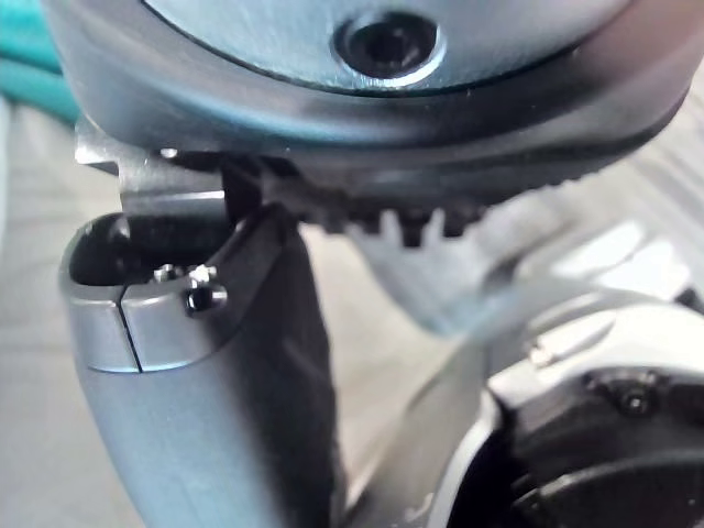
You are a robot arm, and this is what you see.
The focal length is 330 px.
Operator: Check: pixel x=329, y=369 nearer than 10 centimeters to camera? True or false?
Robot: True
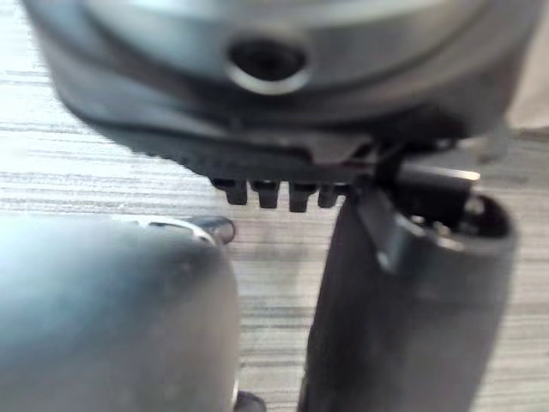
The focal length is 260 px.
Operator: Check: pixel x=49, y=299 nearer than 20 centimeters to camera? True or false?
Robot: True
